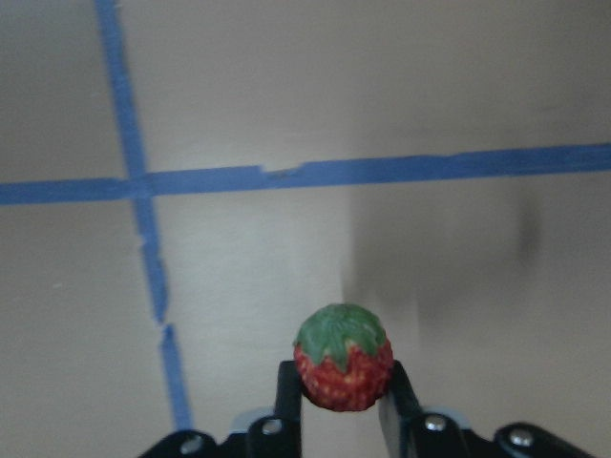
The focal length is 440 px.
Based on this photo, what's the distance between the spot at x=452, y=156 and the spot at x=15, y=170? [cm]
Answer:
18.6cm
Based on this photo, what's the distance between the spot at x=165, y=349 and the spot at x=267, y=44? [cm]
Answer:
14.0cm
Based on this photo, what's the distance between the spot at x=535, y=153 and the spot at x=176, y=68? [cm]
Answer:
14.0cm
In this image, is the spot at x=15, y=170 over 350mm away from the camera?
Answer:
no
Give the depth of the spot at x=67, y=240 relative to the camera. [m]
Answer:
0.200m
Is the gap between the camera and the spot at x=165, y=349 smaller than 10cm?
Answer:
no
